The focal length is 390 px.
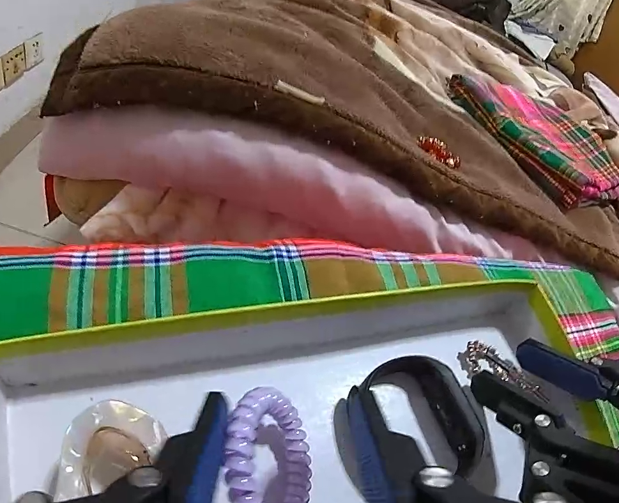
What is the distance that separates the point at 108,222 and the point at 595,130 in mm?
996

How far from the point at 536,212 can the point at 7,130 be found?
3.755 ft

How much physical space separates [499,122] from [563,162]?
115 millimetres

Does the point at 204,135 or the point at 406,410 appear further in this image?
the point at 204,135

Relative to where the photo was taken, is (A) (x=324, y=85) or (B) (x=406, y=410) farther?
(A) (x=324, y=85)

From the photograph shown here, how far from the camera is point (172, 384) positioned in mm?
143

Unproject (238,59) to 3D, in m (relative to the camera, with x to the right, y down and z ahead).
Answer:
(-0.055, -0.160, 0.294)

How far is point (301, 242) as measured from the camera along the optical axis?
0.694 ft

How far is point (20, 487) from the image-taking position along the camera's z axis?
0.316ft

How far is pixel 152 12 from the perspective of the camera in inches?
11.89

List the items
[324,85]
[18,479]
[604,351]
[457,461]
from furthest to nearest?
1. [324,85]
2. [604,351]
3. [457,461]
4. [18,479]

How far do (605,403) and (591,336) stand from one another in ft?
0.188

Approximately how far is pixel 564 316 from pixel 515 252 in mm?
122

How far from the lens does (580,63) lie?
5.806 feet

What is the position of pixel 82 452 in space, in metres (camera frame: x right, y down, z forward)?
(-0.068, 0.058, 0.092)

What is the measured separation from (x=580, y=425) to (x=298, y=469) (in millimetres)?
165

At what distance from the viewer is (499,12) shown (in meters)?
1.710

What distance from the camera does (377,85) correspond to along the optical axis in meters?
0.393

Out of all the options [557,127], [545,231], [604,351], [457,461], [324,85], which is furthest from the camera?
[557,127]

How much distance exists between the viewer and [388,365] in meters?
0.161

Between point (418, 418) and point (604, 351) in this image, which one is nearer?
point (418, 418)

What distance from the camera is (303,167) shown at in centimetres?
29.3

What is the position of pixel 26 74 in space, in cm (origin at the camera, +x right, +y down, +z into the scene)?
(-73.4, -50.6, 77.2)
